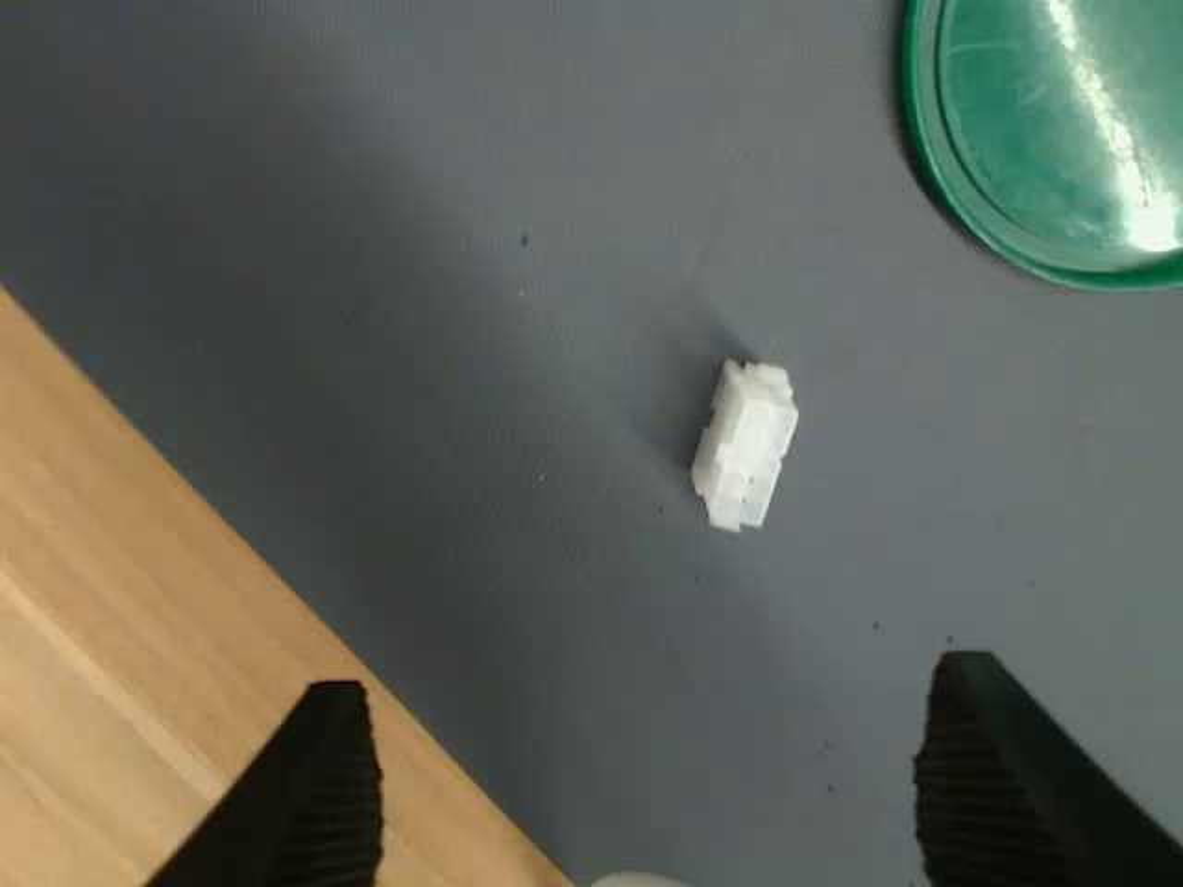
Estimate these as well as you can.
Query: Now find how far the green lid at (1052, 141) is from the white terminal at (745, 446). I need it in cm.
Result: I get 7cm.
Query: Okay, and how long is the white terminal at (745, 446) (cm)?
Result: It measures roughly 3cm.
